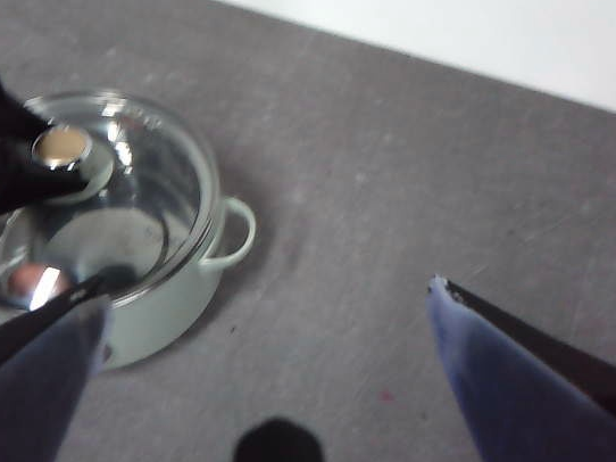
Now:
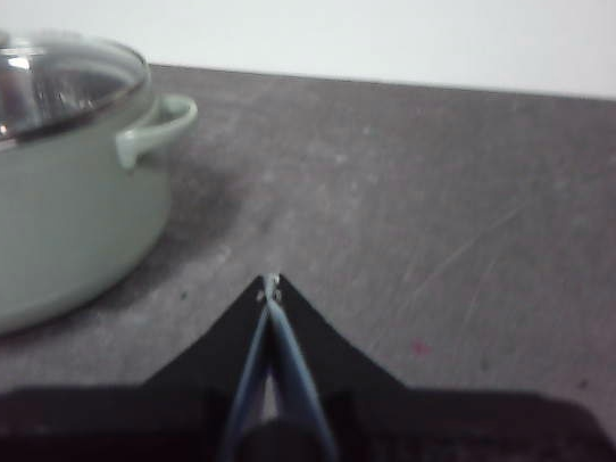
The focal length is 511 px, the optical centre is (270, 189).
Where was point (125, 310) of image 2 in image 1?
[194, 340]
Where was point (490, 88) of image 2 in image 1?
[513, 78]
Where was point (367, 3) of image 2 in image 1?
out of view
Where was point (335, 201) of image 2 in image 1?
[349, 235]
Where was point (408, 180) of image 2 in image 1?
[411, 214]
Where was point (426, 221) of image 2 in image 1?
[416, 268]
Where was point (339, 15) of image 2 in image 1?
out of view
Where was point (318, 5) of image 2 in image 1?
out of view
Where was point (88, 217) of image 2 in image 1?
[177, 312]
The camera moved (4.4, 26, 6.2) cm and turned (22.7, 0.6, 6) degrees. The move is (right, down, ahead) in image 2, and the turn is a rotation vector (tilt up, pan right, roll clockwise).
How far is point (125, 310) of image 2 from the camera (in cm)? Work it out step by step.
In image 1: (194, 340)
Lens distortion: small
Without the rotation = (194, 340) rotated by (-22.7, -0.6, -6) degrees = (202, 616)
Disparity in y = 616 - 310 = 306 px
Pixels from centre = 616 - 189 = 427 px
Depth = (focal length × move down - pixels from centre × move ahead) / disparity = (511 × 26 - 427 × 6.2) / 306 = (13286 - 2647.4) / 306 = 10638.6 / 306 = 34.8 cm
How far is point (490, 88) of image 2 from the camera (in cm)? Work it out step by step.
In image 1: (513, 78)
Lens distortion: small
Without the rotation = (513, 78) rotated by (-22.7, -0.6, -6) degrees = (501, 259)
Disparity in y = 259 - 88 = 171 px
Pixels from centre = 259 - 189 = 70 px
Depth = (focal length × move down - pixels from centre × move ahead) / disparity = (511 × 26 - 70 × 6.2) / 171 = (13286 - 434) / 171 = 12852 / 171 = 75.2 cm
